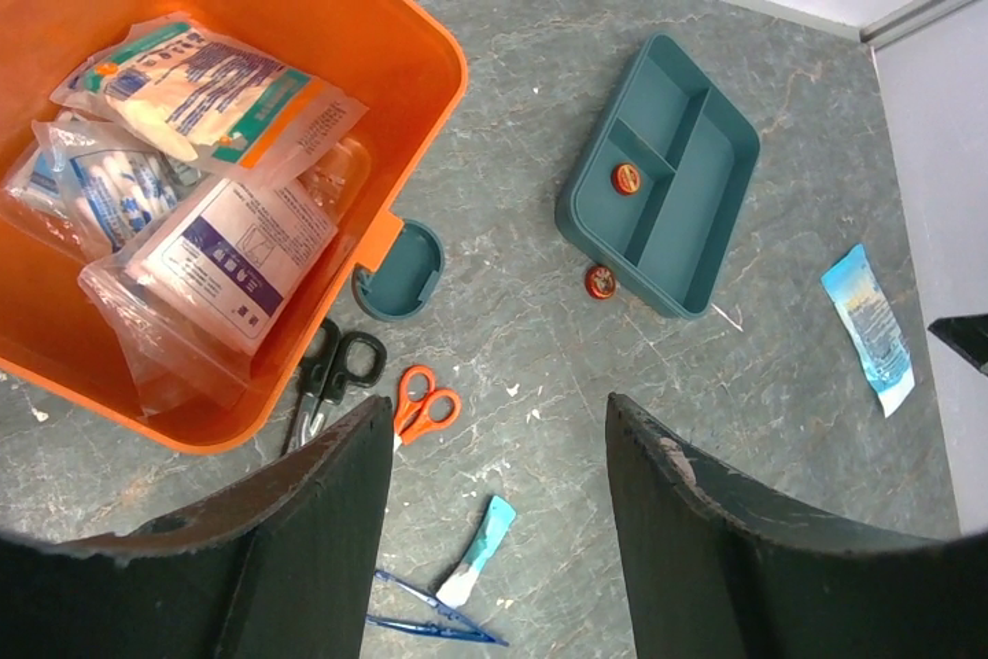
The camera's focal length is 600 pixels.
axial distance tip to the small scissors seen at (416,424)	11.3cm.
the tweezers seen at (445,632) left-right offset	3.5cm to the left.
distance from camera to the tweezers seen at (445,632)	37.0cm.
the small scissors seen at (416,424) left-right relation to gripper	Left.
